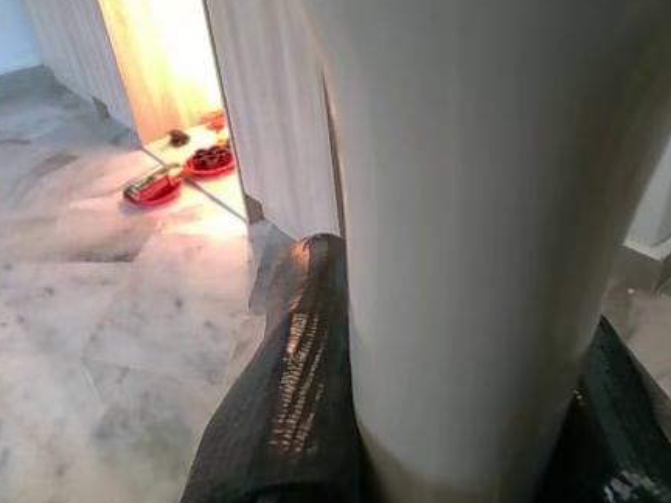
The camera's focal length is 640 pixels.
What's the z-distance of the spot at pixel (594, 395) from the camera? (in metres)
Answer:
0.059 m, roughly.
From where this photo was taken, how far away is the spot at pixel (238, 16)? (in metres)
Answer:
I'd say 1.194 m.
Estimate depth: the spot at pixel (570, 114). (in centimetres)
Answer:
About 5.6 cm.
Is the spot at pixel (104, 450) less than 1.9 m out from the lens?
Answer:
Yes.
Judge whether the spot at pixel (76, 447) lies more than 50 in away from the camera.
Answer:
No.
